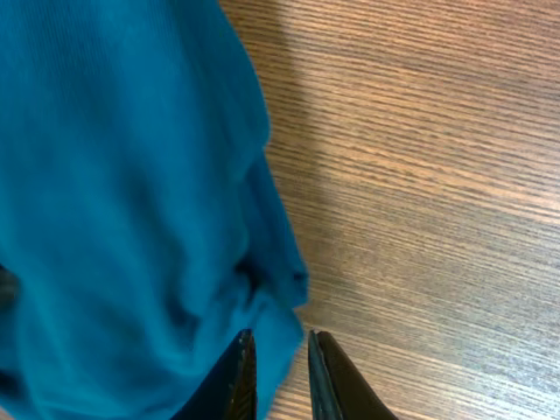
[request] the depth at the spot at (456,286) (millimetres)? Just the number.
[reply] 184
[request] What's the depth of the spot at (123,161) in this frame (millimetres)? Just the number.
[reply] 177
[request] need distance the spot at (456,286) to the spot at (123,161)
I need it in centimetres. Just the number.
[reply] 17.1
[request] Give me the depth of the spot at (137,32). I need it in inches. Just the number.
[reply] 6.3
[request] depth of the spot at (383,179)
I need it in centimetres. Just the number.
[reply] 17.8
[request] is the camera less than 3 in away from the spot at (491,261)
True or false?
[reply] false
